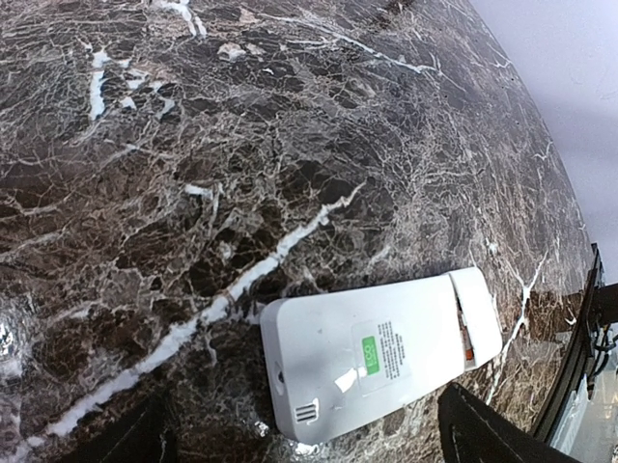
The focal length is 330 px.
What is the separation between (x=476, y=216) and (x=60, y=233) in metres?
0.251

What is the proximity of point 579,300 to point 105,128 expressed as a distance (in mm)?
538

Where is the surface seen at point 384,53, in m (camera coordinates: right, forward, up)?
(0.065, 0.227, 0.140)

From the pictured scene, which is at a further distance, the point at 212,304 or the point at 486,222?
the point at 486,222

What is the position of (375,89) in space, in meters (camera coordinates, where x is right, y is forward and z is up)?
(0.049, 0.203, 0.096)

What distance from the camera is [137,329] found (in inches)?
3.88

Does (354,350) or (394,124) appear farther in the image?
(394,124)

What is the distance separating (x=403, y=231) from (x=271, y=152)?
0.083 metres

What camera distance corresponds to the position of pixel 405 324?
0.134 m

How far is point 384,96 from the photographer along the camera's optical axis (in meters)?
0.206

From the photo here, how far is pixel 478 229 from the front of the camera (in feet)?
0.724

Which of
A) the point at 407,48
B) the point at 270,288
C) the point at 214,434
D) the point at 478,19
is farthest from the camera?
the point at 478,19

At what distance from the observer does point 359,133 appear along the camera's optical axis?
0.180m

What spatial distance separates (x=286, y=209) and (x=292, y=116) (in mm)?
51

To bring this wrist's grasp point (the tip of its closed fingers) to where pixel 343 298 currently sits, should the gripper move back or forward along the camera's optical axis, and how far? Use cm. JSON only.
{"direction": "forward", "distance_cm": 3.0}

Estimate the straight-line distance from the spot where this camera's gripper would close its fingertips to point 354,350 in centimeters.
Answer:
3.3

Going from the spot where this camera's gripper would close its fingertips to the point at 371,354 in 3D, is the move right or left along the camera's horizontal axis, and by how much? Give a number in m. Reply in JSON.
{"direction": "right", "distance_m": 0.025}

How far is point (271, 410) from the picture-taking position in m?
0.113

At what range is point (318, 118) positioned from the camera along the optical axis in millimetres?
167

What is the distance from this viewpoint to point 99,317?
0.305 feet

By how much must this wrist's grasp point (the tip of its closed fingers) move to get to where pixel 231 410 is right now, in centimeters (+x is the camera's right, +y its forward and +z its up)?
(-2.8, 1.3, -1.0)

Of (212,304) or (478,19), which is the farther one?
(478,19)

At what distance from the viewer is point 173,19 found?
0.455 feet

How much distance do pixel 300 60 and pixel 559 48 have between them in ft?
2.150

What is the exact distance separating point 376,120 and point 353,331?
13.1 centimetres

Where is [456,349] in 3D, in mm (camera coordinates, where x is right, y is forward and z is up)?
(78, 148, -59)

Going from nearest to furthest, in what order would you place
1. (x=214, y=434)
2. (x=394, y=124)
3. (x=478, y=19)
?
(x=214, y=434) → (x=394, y=124) → (x=478, y=19)
